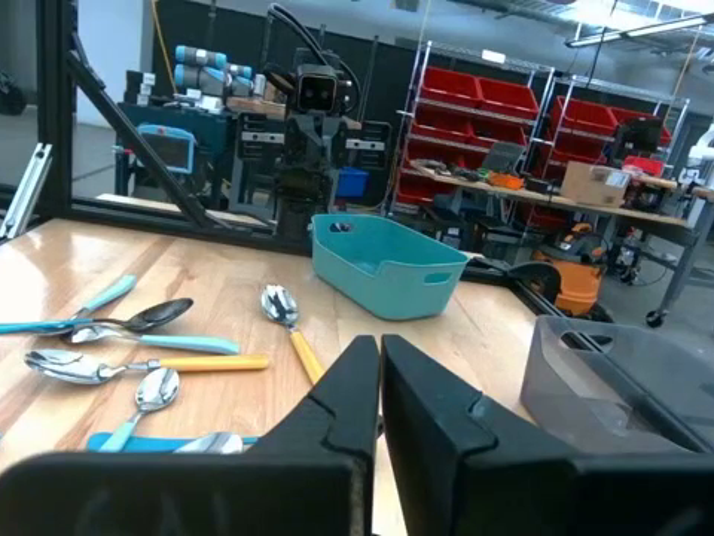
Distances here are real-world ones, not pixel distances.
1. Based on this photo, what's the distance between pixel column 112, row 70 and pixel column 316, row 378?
That's roughly 3.97 meters.
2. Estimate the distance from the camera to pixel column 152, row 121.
Its depth is about 2.67 meters.
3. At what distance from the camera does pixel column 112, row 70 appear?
Its depth is about 3.56 meters.
